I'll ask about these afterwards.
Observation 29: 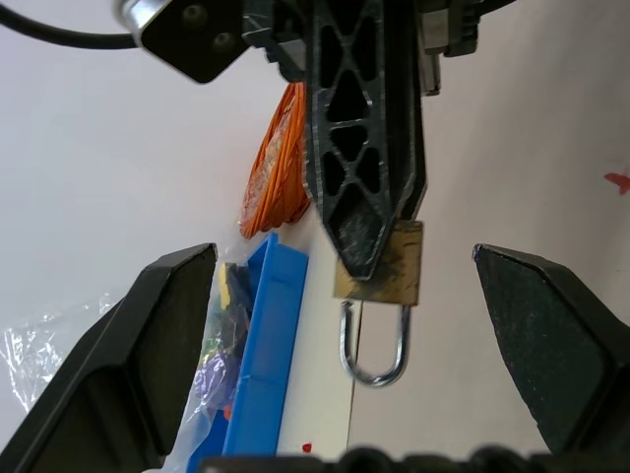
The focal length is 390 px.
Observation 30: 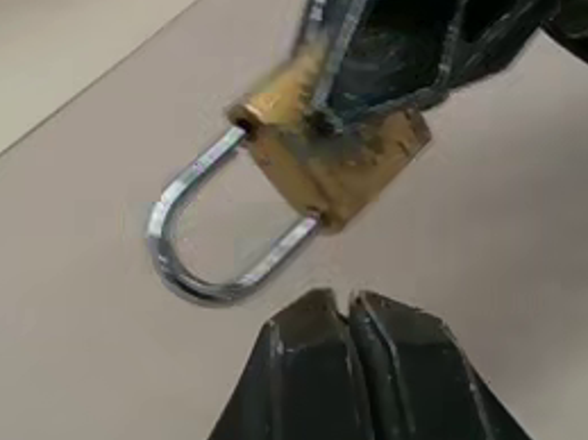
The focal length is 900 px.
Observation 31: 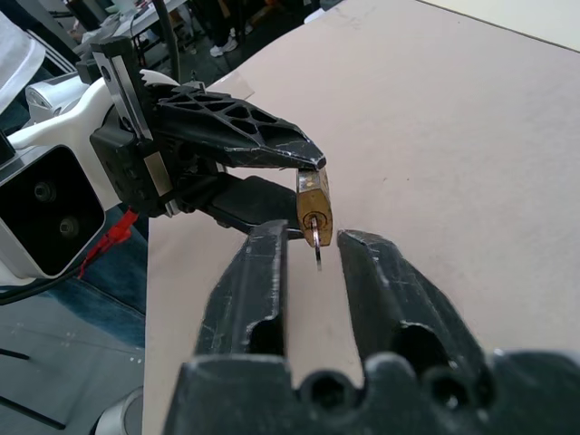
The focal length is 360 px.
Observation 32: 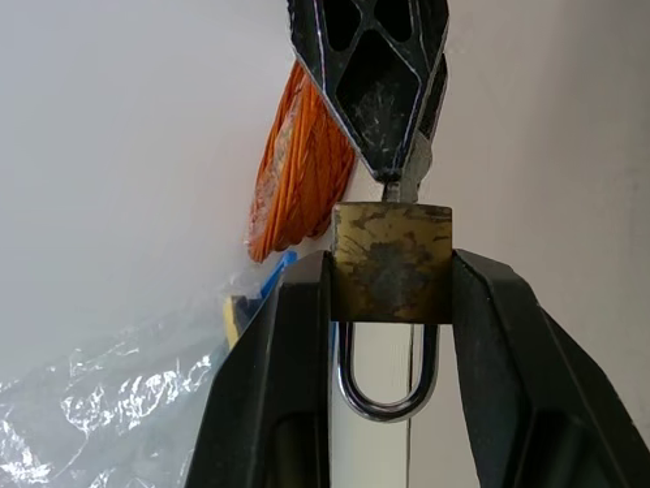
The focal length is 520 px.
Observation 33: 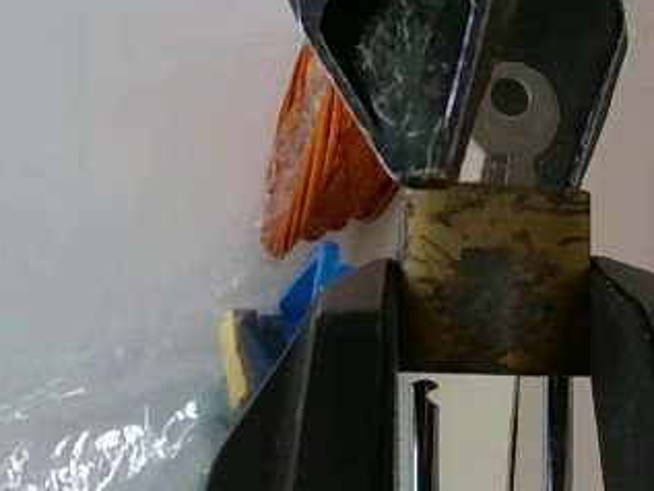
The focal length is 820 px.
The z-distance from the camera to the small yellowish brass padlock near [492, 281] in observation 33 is 94 mm.
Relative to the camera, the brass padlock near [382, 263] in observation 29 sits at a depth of 99 mm.
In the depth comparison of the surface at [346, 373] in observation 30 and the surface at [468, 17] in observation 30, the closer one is the surface at [346, 373] in observation 30.
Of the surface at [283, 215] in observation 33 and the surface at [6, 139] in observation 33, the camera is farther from the surface at [6, 139] in observation 33.
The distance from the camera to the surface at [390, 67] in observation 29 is 88 mm.
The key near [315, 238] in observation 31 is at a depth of 117 mm.
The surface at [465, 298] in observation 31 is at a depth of 186 mm.
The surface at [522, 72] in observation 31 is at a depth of 270 mm.
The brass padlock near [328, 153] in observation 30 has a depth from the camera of 117 mm.
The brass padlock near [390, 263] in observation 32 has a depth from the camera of 97 mm.
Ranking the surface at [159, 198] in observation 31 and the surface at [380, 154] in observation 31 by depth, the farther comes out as the surface at [380, 154] in observation 31.
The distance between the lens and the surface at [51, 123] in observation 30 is 377 mm.
